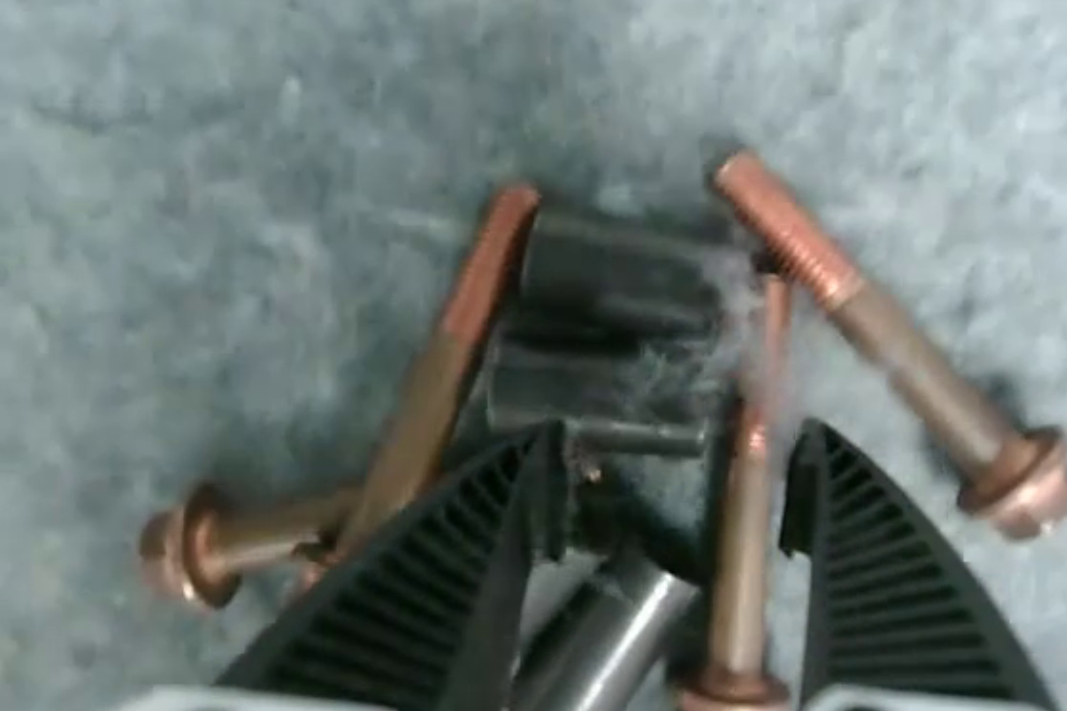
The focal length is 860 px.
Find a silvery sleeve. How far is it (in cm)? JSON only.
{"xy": [597, 652], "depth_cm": 12.9}
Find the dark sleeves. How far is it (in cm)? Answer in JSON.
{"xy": [609, 278], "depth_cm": 13.0}
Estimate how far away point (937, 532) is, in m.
0.100
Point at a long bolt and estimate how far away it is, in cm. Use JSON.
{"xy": [436, 373], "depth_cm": 13.8}
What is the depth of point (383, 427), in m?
0.147
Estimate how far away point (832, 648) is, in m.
0.086
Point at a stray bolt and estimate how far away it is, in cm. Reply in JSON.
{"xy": [890, 346], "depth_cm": 13.4}
